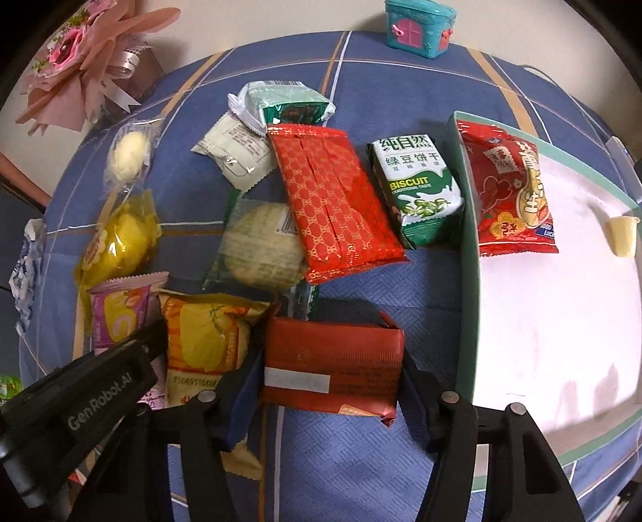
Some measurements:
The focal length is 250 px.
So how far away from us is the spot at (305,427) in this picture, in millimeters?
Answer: approx. 117 millimeters
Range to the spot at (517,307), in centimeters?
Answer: approx. 12 centimeters
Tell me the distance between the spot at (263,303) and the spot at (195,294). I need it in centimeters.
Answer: approx. 6 centimeters
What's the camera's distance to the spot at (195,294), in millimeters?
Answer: approx. 145 millimeters
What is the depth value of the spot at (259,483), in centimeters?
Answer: approx. 11 centimeters
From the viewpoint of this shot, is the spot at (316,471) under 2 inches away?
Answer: no
